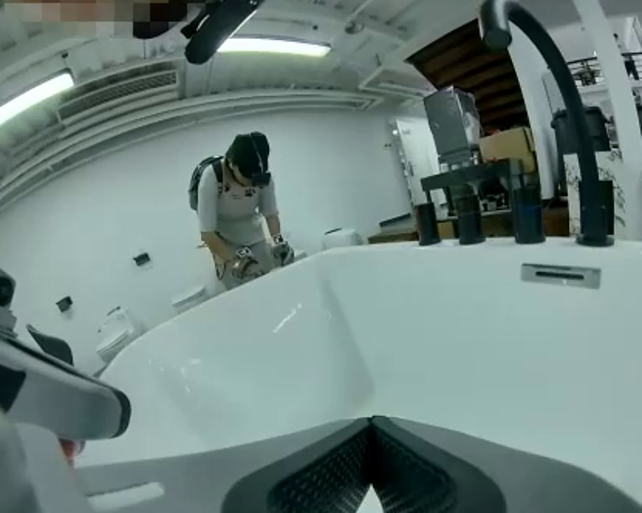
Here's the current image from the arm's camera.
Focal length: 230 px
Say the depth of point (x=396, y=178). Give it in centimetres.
~460.9 centimetres
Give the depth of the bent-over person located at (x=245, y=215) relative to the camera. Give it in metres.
~1.497 metres
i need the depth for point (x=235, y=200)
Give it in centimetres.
~140.1 centimetres
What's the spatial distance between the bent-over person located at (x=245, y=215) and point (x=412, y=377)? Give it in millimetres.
~1338 millimetres
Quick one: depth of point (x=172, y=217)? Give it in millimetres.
~2948 millimetres
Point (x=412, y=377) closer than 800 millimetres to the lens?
yes
